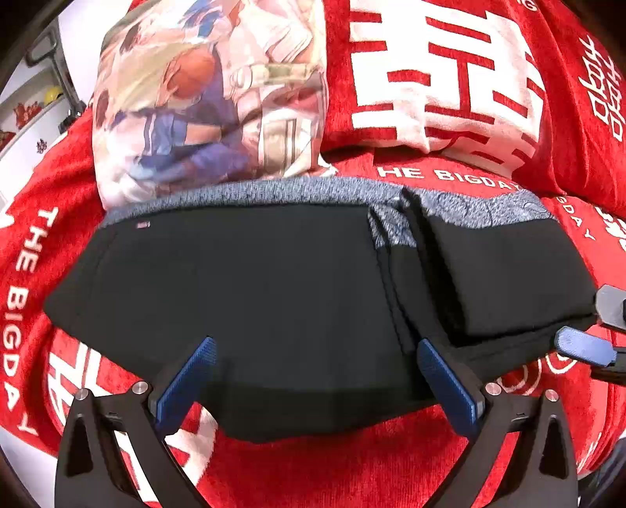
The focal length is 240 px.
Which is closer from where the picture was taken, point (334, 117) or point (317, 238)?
point (317, 238)

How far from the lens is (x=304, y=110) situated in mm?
216

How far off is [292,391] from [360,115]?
304 mm

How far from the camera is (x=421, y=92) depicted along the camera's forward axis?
24.1 centimetres

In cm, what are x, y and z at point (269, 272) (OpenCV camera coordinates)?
(-3.2, 0.4, 16.9)

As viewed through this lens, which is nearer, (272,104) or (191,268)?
(191,268)

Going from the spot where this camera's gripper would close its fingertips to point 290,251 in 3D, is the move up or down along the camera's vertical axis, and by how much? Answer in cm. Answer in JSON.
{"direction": "up", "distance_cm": 4.7}

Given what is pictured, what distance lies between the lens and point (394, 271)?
16.1 centimetres

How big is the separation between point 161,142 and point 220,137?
0.072 meters

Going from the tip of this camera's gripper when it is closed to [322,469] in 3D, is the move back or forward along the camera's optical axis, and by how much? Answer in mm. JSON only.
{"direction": "back", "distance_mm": 23}

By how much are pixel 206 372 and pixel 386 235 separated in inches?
5.90

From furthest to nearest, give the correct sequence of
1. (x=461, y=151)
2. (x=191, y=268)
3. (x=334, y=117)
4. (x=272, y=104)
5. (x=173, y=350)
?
(x=461, y=151)
(x=334, y=117)
(x=272, y=104)
(x=191, y=268)
(x=173, y=350)

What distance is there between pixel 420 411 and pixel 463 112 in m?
0.369

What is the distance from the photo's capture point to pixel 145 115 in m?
0.180

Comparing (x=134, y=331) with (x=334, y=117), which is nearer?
(x=134, y=331)

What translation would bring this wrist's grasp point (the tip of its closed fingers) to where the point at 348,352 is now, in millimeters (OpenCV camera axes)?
(20, 16, 6)

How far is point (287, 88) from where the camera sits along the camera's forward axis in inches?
7.64

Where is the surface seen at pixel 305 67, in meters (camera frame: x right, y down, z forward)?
(-0.010, -0.205, 0.185)

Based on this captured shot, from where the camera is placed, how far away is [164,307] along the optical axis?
156 millimetres

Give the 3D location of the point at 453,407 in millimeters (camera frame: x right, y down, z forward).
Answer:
(53, 54, 70)

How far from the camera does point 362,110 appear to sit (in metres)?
0.258

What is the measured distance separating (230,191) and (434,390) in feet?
0.719

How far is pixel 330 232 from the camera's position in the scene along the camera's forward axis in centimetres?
19.0

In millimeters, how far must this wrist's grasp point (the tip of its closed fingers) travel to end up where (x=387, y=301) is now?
54

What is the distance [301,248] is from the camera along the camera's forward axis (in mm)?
181

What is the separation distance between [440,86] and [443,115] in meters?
0.046

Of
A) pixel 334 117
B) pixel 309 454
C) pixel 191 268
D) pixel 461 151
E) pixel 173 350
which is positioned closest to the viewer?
pixel 309 454
